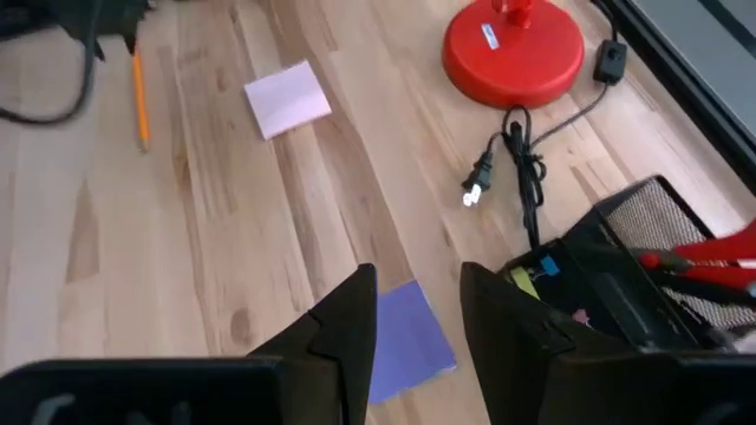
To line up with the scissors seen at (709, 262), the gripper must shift right.
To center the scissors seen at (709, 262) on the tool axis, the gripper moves 187 millimeters to the right and 54 millimeters down.
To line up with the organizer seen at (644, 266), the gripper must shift right.
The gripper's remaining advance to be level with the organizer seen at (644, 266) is 130 millimeters.
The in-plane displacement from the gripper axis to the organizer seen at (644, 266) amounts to 163 millimeters to the right and 67 millimeters down.
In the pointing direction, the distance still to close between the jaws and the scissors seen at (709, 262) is 110 millimeters.
